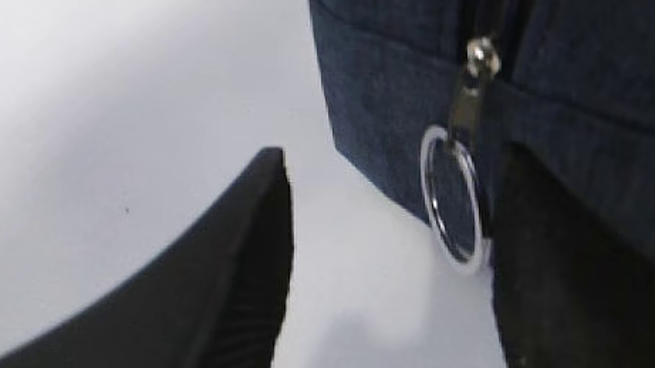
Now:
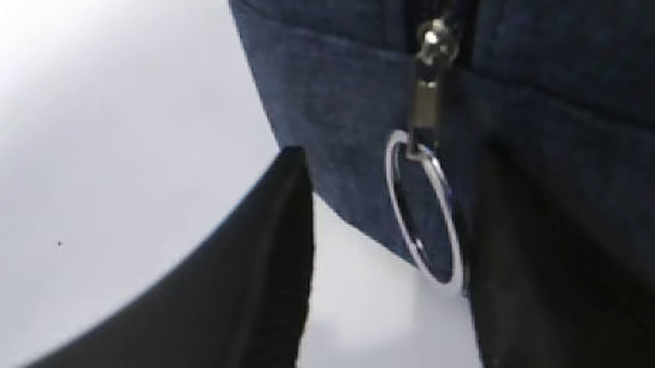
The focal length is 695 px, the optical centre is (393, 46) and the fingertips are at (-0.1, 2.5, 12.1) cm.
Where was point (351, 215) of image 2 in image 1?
[394, 193]
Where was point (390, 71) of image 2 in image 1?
[439, 76]
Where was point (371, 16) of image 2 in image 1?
[429, 28]
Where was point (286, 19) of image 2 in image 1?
[356, 23]
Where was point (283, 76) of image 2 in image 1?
[348, 70]
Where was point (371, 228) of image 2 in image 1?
[410, 205]
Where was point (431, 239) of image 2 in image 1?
[455, 224]
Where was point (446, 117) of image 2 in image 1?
[484, 120]
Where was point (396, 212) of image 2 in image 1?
[426, 199]
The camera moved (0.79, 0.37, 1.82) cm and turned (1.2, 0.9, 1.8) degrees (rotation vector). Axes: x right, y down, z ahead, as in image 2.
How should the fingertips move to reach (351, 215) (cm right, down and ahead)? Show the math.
Same point in image 1: (394, 193)
Lens distortion: small
Without the rotation = (394, 193) rotated by (-1.2, -0.9, -1.8) degrees = (388, 208)
Shift in x = 388 - 351 = 37 px
Pixels from centre = 388 - 393 = -5 px
Depth = (focal length * move right - pixels from centre * move ahead) / shift = (695 * 0.79 - (-5) * 1.82) / 37 = (549.05 - (-9.1)) / 37 = 558.15 / 37 = 15.1 cm
Right of the camera = (x - centre x) * depth / focal length = (351 - 393) * 15.1 / 695 = -0.9 cm
Down from the camera = (y - centre y) * depth / focal length = (215 - 46) * 15.1 / 695 = 3.7 cm
From the fingertips = (right, down, depth) - fingertips = (-0.9, 3.7, 15.1) - (-0.1, 2.5, 12.1) = (-0.8, 1.2, 3.0) cm
Between the fingers? no
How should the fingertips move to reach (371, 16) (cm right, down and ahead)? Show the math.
Same point in image 1: (429, 28)
Lens distortion: small
Without the rotation = (429, 28) rotated by (-1.2, -0.9, -1.8) degrees = (418, 42)
Shift in x = 418 - 371 = 47 px
Pixels from centre = 418 - 393 = 25 px
Depth = (focal length * move right - pixels from centre * move ahead) / shift = (695 * 0.79 - 25 * 1.82) / 47 = (549.05 - 45.5) / 47 = 503.55 / 47 = 10.7 cm
Right of the camera = (x - centre x) * depth / focal length = (371 - 393) * 10.7 / 695 = -0.3 cm
Down from the camera = (y - centre y) * depth / focal length = (16 - 46) * 10.7 / 695 = -0.5 cm
From the fingertips = (right, down, depth) - fingertips = (-0.3, -0.5, 10.7) - (-0.1, 2.5, 12.1) = (-0.2, -3.0, -1.4) cm
Between the fingers? no
